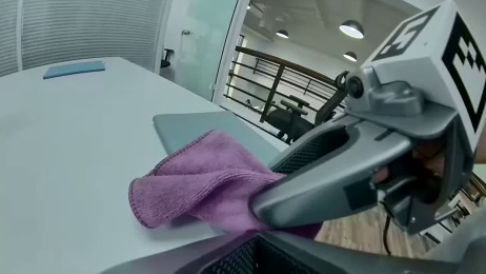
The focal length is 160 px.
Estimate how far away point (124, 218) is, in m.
0.104
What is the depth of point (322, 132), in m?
0.130
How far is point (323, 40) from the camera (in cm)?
350.2
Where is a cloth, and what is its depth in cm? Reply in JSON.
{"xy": [207, 181], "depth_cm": 9.7}
